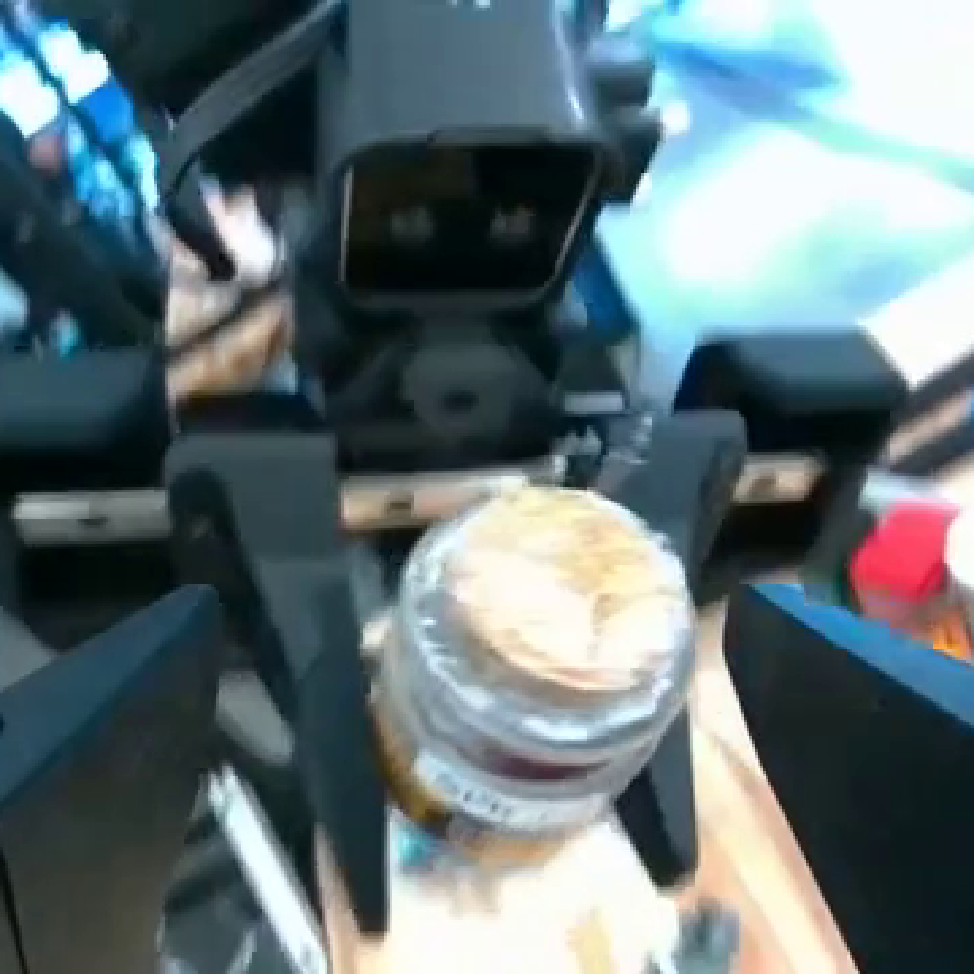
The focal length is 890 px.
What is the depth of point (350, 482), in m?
0.17
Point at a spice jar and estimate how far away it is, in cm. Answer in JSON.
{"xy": [537, 661], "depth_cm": 9.7}
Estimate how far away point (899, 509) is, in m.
0.52
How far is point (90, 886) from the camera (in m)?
0.07
